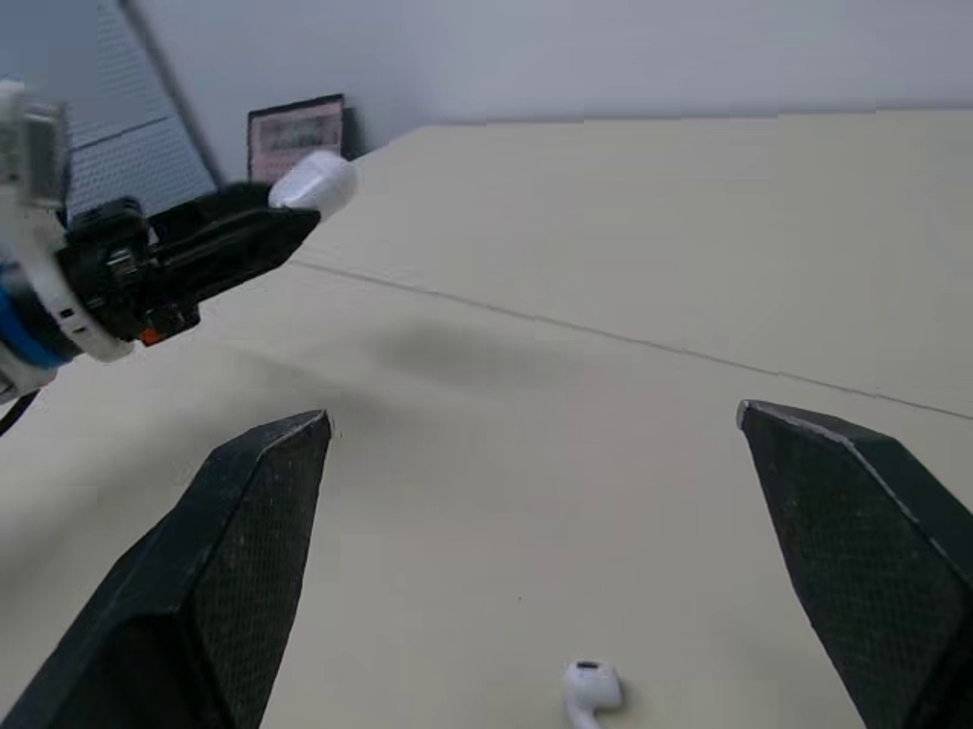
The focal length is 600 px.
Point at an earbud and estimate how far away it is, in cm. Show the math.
Pixel: (593, 684)
Endpoints: (566, 694), (622, 694)
Size in pixels = 622 - 566 = 56 px
Real size ~ 1.7 cm
Distance = focal length * real size / size in pixels = 600 * 1.7 / 56 = 18.2 cm
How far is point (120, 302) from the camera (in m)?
0.259
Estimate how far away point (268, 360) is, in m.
0.410
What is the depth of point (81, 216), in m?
0.261
